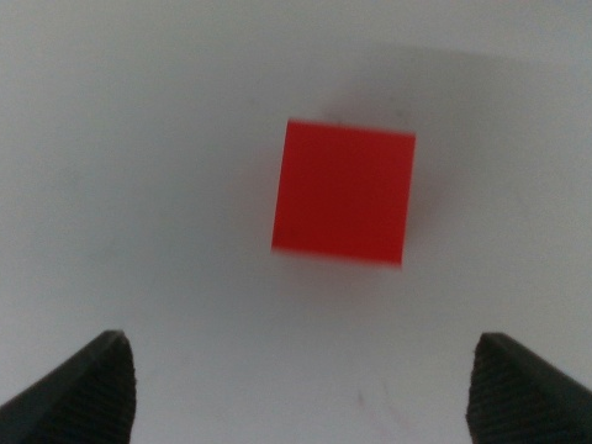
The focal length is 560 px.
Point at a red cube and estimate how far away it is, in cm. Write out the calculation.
Position in the image: (348, 164)
Opposite edges: (279, 184), (407, 200)
Size in the image = sqrt((407 - 279)^2 + (200 - 184)^2) = 129 px
Actual size ≈ 4.8 cm
Distance = focal length * actual size / size in the image = 560 * 4.8 / 129 = 20.8 cm
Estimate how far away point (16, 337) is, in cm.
26.4
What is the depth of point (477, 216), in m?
0.26
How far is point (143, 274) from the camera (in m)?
0.26
